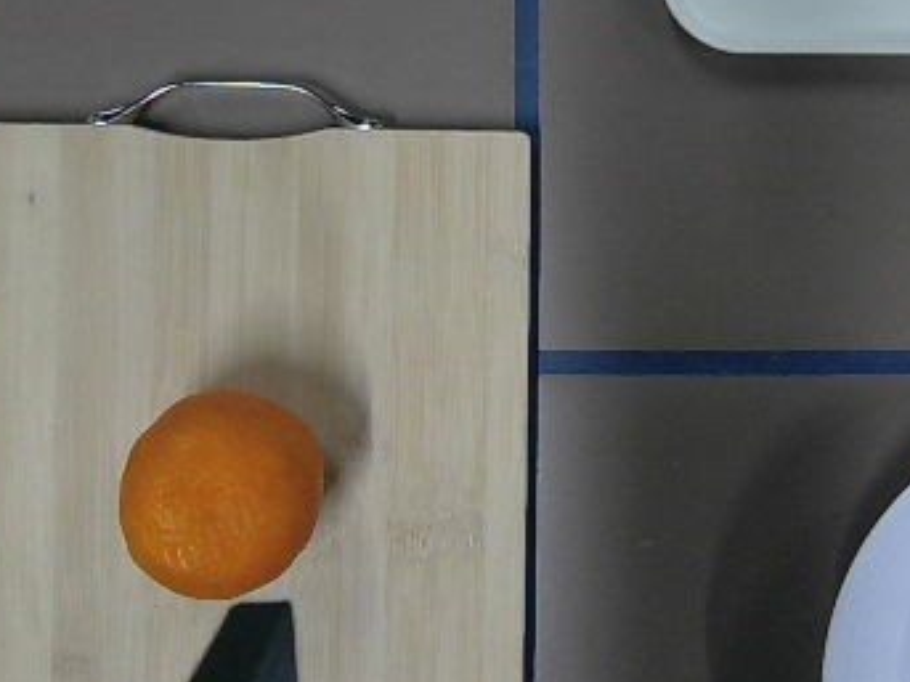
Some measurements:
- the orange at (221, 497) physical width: 7 cm
